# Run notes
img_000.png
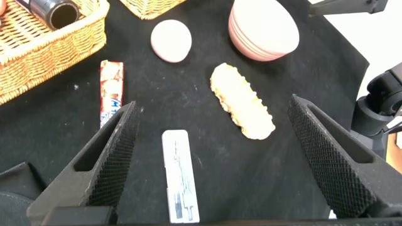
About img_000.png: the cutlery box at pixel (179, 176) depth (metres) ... 0.263
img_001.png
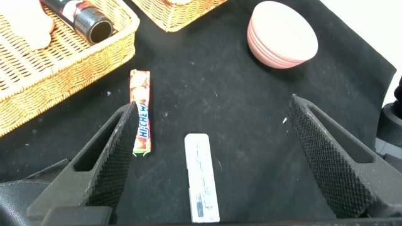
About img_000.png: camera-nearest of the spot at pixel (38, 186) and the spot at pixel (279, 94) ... spot at pixel (38, 186)
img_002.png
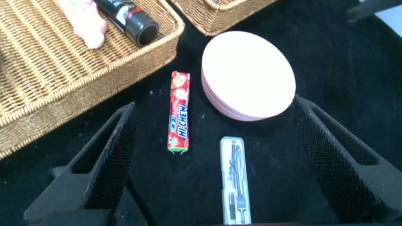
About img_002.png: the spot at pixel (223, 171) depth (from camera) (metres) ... 0.297
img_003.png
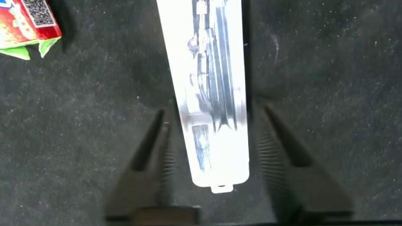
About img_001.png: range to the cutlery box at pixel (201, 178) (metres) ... 0.278
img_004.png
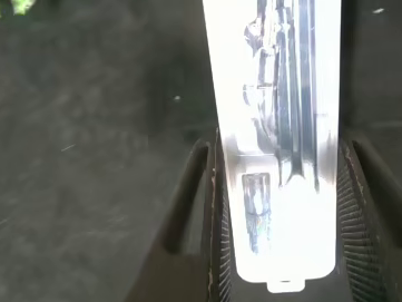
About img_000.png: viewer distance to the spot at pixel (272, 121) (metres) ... 0.383
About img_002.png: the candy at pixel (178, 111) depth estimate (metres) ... 0.303
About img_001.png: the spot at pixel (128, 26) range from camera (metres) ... 0.298
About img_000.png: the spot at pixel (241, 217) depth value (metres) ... 0.284
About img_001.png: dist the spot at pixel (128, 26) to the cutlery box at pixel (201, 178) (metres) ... 0.242
